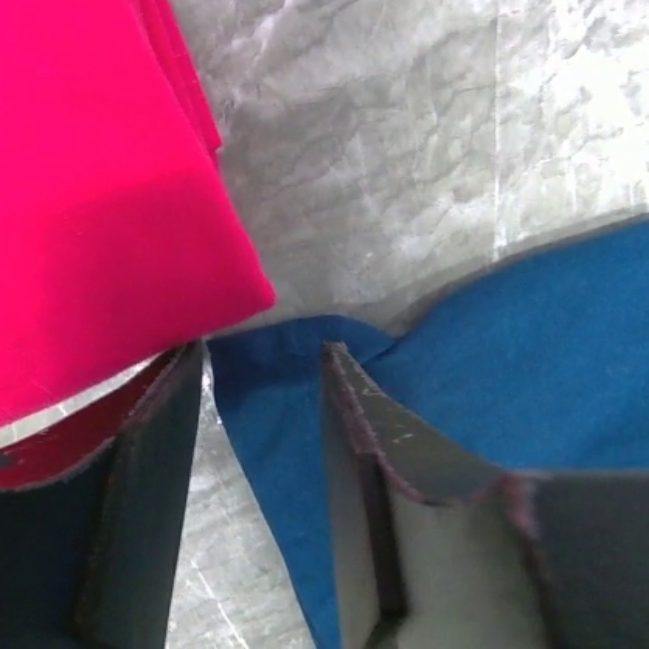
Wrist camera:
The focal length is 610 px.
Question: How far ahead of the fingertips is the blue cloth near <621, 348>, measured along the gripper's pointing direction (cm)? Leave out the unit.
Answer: 1.9

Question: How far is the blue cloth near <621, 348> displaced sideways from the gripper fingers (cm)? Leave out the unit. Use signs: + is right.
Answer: 10.7

